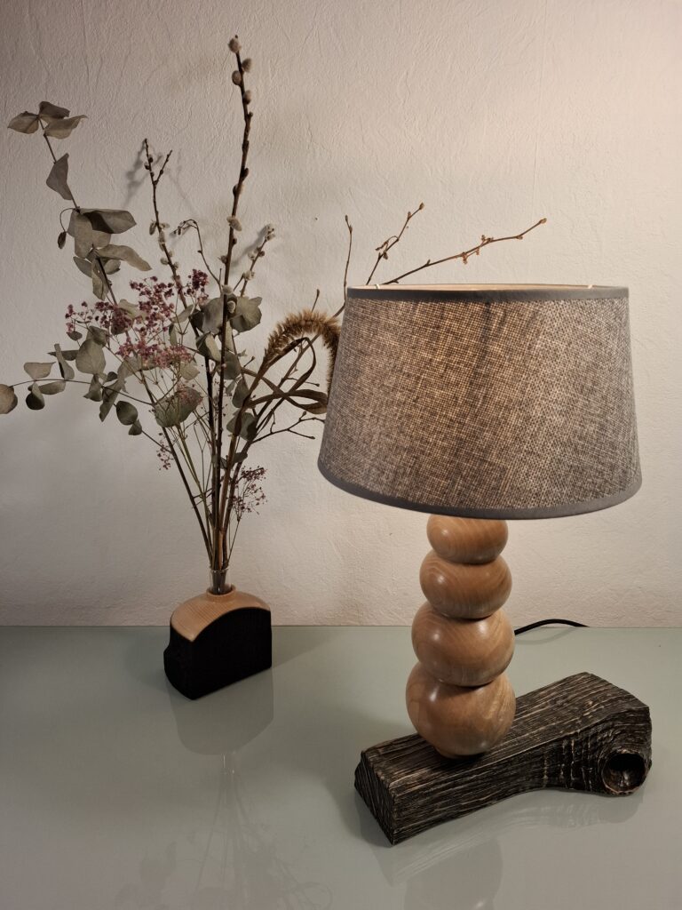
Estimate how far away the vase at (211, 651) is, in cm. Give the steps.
Edge pixels: (207, 591), (207, 695)
Real span ≈ 14.0 cm
Span in pixels = 695 - 591 = 104 px
Focal length ≈ 600 px
Distance = focal length · real span / span in pixels = 600 · 14.0 / 104 = 80.8 cm
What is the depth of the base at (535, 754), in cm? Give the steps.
Edge pixels: (355, 787), (652, 723)
Real span ≈ 31.8 cm
Span in pixels = √((652 - 355)² + (787 - 723)²) = 304 px
Distance = focal length · real span / span in pixels = 600 · 31.8 / 304 = 62.8 cm
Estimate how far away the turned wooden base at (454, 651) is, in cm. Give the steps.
Edge pixels: (459, 518), (459, 757)
Real span ≈ 22.9 cm
Span in pixels = 757 - 518 = 239 px
Distance = focal length · real span / span in pixels = 600 · 22.9 / 239 = 57.5 cm
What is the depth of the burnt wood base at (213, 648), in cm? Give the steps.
Edge pixels: (163, 668), (272, 640)
Real span ≈ 15.1 cm
Span in pixels = √((272 - 163)² + (668 - 640)²) = 113 px
Distance = focal length · real span / span in pixels = 600 · 15.1 / 113 = 80.2 cm
